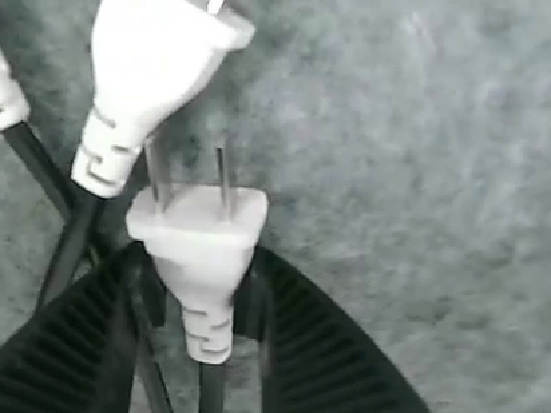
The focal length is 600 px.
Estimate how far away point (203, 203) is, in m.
0.13
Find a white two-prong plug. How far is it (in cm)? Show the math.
Position in the image: (198, 230)
Edge pixels: (130, 235), (248, 265)
Size in pixels = √((248 - 130)² + (265 - 235)²) = 122 px
Actual size ≈ 2.4 cm
Distance from the camera = focal length · actual size / size in pixels = 600 · 2.4 / 122 = 11.8 cm
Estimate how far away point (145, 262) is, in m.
0.12
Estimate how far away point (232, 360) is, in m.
0.16
